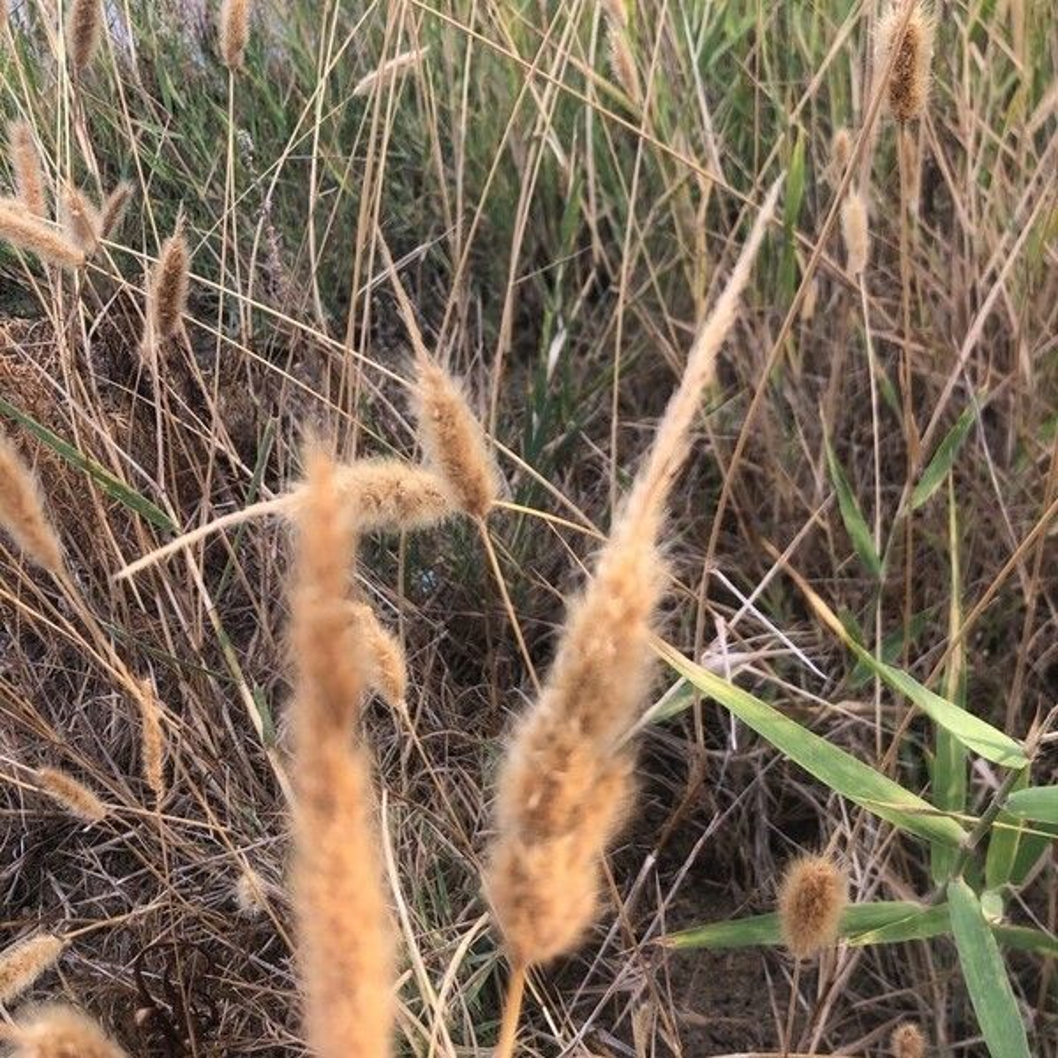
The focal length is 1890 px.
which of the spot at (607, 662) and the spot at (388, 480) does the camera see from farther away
the spot at (388, 480)

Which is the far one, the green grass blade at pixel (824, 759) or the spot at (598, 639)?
the green grass blade at pixel (824, 759)

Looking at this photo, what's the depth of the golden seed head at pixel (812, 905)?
approximately 48.3 cm

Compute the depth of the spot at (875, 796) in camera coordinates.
approximately 54.6 cm

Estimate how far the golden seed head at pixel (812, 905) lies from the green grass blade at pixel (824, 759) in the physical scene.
approximately 7.1 cm

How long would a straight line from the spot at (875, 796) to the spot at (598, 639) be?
approximately 23.6 cm

